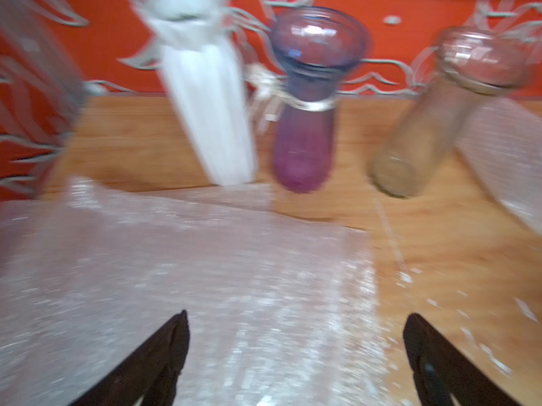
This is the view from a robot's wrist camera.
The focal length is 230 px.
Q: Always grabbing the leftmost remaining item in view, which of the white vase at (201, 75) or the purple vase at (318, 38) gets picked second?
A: the purple vase
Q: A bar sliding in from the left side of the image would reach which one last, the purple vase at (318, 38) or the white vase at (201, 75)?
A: the purple vase
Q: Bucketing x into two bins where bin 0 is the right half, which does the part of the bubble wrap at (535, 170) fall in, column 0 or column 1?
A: column 0
